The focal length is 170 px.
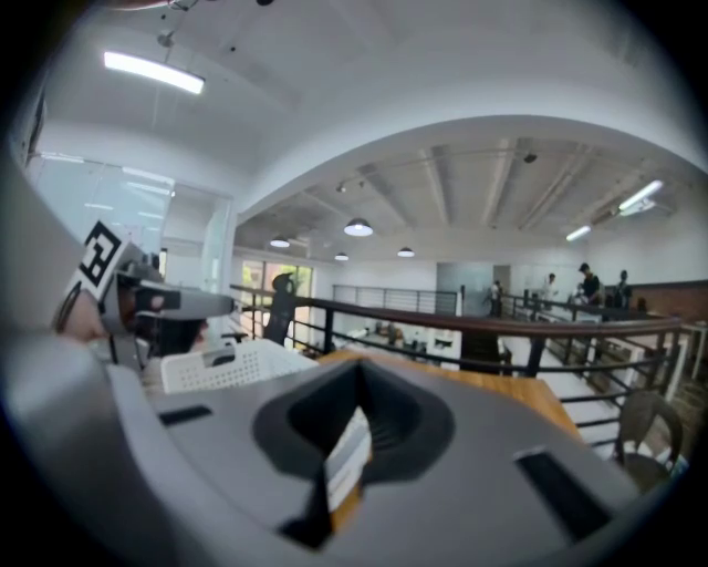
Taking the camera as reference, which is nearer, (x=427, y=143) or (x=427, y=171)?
(x=427, y=143)

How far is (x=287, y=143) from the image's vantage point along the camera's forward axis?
1678 millimetres

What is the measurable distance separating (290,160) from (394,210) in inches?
152.66

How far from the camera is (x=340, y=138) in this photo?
1148mm

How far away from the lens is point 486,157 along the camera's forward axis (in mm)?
2349

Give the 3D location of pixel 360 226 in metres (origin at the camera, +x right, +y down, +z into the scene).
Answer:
(0.007, -0.990, 2.939)

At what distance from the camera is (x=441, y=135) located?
0.819 m

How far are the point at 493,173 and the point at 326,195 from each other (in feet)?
13.705

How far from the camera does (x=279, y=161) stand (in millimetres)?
1703

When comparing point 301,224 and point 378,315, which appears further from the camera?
point 301,224

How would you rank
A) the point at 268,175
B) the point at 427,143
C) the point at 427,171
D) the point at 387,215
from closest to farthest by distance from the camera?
the point at 427,143
the point at 268,175
the point at 427,171
the point at 387,215

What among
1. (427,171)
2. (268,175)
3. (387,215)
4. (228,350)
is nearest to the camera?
(228,350)

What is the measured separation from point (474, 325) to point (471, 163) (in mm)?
3702

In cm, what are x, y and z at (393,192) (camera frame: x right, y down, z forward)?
(91.8, -244.3, 423.6)

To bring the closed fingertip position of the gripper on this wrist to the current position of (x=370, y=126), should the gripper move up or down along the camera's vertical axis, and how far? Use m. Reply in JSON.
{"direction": "up", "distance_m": 1.210}

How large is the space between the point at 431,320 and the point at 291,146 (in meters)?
2.288

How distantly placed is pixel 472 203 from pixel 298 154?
483.4 cm

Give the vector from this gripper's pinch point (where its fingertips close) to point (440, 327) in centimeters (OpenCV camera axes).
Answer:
(40.3, 17.1, 65.3)

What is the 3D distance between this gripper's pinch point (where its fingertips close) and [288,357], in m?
0.298

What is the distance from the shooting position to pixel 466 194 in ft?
12.329

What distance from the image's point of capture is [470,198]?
12.811 ft

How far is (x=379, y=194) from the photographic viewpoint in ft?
13.159

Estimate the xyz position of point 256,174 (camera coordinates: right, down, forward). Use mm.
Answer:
(-1616, -1670, 2116)

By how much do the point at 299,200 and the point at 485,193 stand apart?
509.7cm

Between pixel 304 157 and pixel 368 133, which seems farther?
pixel 304 157

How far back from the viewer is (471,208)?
14.389ft

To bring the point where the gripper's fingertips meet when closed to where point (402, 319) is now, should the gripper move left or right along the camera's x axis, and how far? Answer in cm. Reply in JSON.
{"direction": "right", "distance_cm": 23.0}
